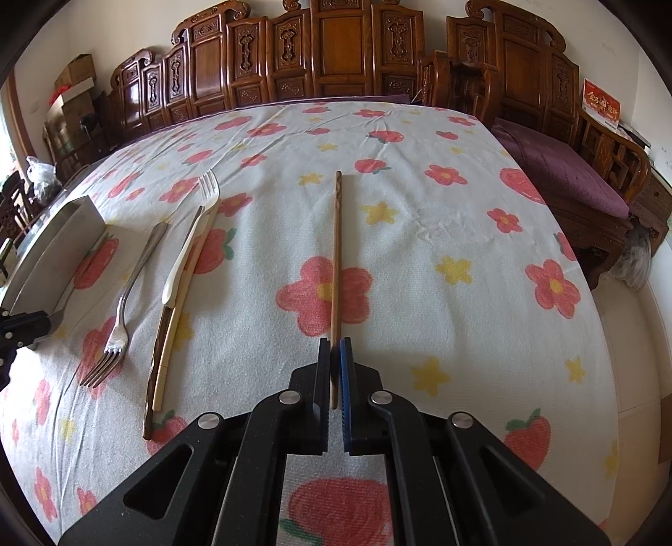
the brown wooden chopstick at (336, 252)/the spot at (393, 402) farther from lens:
The brown wooden chopstick at (336, 252).
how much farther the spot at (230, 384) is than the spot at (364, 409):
0.043 m.
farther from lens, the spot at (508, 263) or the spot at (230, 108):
The spot at (230, 108).
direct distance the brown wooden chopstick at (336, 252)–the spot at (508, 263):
0.126 m.
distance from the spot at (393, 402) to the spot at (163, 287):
0.177 m.
